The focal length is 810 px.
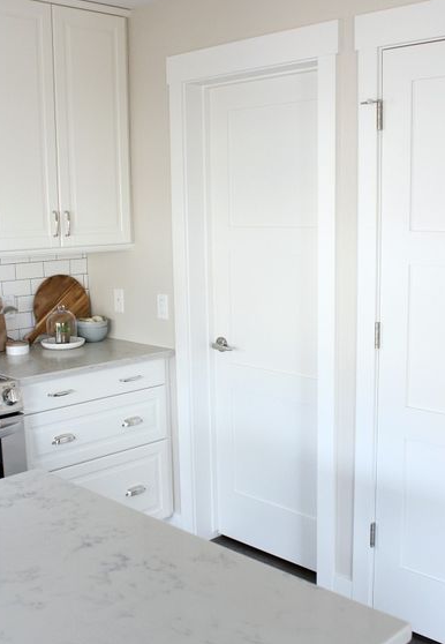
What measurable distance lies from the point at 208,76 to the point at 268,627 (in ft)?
8.17

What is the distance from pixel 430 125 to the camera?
8.62 ft

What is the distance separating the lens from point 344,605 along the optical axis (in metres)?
1.33

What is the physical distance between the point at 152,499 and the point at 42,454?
65 cm

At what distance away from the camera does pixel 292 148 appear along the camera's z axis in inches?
125

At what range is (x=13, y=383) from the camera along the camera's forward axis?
10.0 ft

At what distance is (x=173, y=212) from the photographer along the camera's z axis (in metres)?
3.48

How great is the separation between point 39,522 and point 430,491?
1.58 meters

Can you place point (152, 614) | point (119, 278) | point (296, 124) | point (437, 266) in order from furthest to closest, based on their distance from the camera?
point (119, 278), point (296, 124), point (437, 266), point (152, 614)

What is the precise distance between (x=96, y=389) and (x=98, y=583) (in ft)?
6.58

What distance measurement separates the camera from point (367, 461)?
2916mm

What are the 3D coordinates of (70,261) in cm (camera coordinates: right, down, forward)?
(-74, -30, 394)

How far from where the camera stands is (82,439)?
3345mm

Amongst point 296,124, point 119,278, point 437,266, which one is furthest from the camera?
point 119,278

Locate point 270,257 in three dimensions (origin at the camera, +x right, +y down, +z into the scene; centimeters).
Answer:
(20, -26, 332)

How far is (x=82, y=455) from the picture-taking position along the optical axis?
3353 mm

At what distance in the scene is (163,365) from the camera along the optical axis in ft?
11.9

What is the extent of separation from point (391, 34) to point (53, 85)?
1454 millimetres

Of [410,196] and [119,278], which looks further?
[119,278]

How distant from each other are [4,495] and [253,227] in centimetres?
185

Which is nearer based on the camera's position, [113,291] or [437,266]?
[437,266]

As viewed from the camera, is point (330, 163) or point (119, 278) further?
point (119, 278)

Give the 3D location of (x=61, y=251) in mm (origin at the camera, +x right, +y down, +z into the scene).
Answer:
(-695, -306, 3483)
